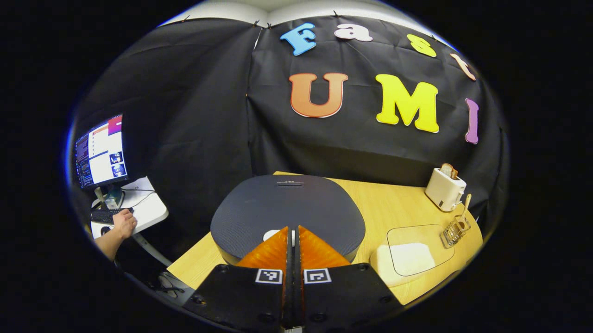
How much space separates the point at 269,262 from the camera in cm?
8.1

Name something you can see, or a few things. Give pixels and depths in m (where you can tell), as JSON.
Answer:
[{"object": "white button", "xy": [268, 234]}, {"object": "monitor", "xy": [99, 155]}, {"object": "rice cooker", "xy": [287, 207], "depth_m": 0.201}, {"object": "holder", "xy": [454, 230]}, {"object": "wooden table", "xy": [380, 203], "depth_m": 0.509}]

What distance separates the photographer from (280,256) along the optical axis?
0.090 meters

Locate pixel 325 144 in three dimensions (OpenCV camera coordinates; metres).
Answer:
(0.147, -0.132, 0.701)

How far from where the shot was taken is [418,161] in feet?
1.779

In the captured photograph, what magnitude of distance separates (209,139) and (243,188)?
2.055 ft

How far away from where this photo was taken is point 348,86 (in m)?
0.576

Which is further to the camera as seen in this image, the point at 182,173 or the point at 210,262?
the point at 182,173

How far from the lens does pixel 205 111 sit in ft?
2.071

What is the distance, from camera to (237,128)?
31.16 inches

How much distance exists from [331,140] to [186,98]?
803 mm

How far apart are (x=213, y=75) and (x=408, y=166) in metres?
1.186

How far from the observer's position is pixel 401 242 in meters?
0.258

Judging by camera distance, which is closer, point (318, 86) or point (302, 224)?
point (302, 224)

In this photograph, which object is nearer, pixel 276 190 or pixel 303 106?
pixel 276 190

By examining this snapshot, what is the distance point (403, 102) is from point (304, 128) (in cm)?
52.4

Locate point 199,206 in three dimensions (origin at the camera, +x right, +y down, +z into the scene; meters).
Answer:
(-0.604, 0.272, 0.748)

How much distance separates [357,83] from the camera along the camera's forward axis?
0.549 metres
